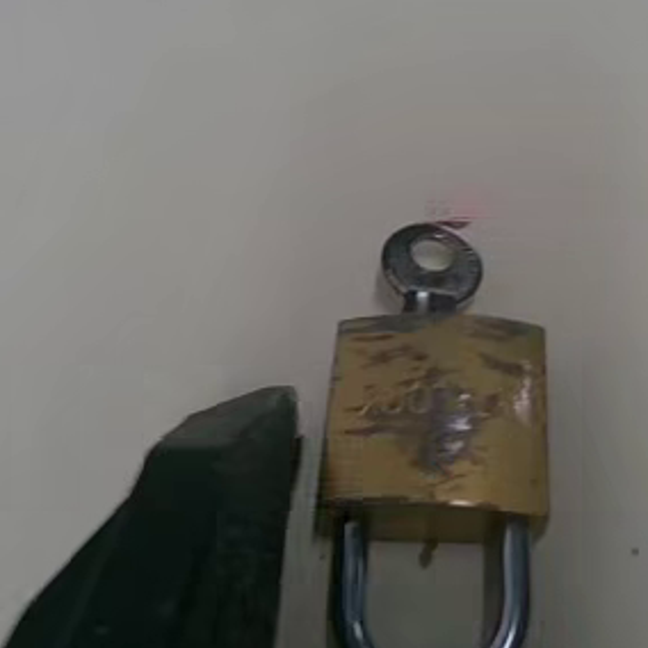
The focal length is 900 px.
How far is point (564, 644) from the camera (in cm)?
9.0
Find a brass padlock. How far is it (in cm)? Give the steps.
Position in the image: (439, 391)
Edge pixels: (322, 466), (546, 466)
Span in pixels = 546 - 322 = 224 px
Actual span ≈ 2.3 cm
Depth = focal length · actual span / span in pixels = 900 · 2.3 / 224 = 9.2 cm
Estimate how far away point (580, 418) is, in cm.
10.3
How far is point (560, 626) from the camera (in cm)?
9.1
